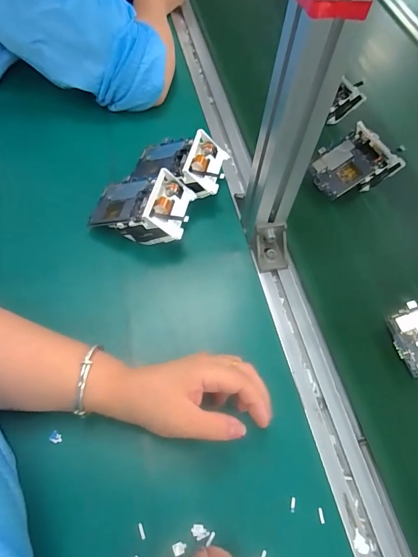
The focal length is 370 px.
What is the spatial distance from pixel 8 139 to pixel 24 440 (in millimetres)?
448

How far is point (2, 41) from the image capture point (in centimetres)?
49.6

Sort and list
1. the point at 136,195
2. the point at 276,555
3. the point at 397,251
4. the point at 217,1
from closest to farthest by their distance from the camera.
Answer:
the point at 276,555 < the point at 136,195 < the point at 397,251 < the point at 217,1

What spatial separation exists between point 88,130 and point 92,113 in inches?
1.03

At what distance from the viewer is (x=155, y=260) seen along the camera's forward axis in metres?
0.440

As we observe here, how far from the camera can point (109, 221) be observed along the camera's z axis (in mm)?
420

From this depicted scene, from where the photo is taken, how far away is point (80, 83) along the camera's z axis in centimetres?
50.4

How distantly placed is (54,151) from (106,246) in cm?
21.2

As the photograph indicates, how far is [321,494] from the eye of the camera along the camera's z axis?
1.078 feet

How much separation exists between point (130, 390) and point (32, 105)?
46.0 cm

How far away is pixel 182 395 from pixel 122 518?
0.400 ft

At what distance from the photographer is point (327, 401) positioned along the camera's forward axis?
380mm

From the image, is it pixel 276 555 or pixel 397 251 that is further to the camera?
pixel 397 251

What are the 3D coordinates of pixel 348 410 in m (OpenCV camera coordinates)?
(0.138, 0.131, 0.371)

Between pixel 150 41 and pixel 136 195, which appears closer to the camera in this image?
pixel 136 195

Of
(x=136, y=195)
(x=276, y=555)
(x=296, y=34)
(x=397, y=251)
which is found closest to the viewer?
(x=296, y=34)

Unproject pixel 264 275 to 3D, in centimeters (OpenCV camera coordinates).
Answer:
(6.5, -0.4, 43.6)

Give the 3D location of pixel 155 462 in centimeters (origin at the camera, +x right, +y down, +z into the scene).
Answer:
(-4.8, 16.8, 34.0)

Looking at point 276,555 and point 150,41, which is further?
point 150,41

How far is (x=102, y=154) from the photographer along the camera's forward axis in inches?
21.64

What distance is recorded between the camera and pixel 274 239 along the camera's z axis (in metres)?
0.435

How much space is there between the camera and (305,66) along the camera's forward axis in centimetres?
28.4

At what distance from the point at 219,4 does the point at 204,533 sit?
1110 millimetres
